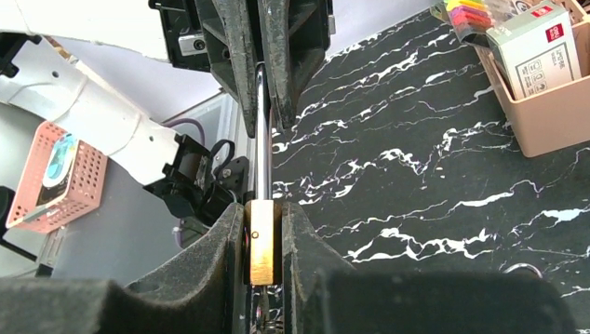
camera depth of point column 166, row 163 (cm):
48.7
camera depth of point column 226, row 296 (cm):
8.7
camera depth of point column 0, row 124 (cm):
212.1
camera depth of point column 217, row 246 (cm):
9.8
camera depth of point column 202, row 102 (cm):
84.3
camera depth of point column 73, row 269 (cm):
76.1
